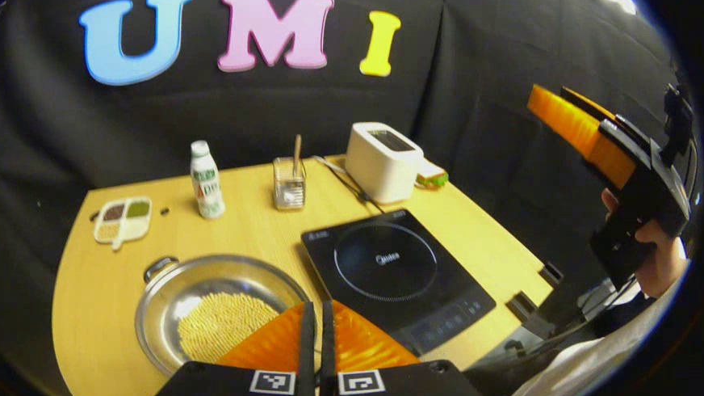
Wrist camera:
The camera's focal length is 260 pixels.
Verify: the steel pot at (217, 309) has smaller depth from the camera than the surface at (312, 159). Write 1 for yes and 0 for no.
1
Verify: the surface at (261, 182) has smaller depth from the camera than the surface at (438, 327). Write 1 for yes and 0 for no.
0
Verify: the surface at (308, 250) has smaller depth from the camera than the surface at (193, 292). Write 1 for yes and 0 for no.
0
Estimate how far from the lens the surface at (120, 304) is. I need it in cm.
~30.2cm
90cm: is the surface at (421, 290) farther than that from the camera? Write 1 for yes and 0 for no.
0
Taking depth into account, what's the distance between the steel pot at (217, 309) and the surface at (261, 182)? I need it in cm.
~45.7cm
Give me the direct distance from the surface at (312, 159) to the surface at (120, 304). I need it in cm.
~74.9cm
